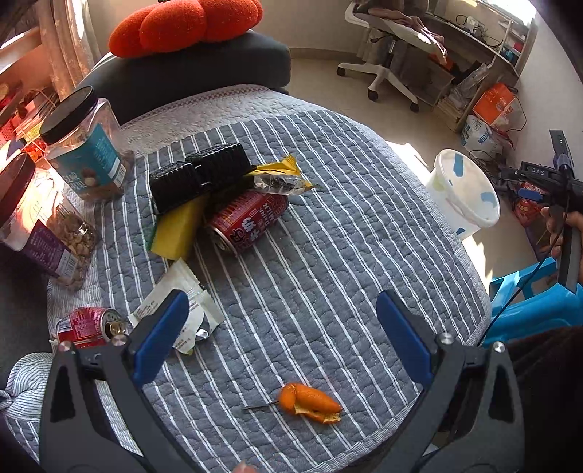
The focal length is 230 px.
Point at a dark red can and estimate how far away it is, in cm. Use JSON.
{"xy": [243, 221], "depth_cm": 22.7}
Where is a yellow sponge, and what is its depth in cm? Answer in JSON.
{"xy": [177, 227], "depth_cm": 20.0}
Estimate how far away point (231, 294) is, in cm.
23.4
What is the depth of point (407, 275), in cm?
26.3
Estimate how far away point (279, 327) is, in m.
0.22
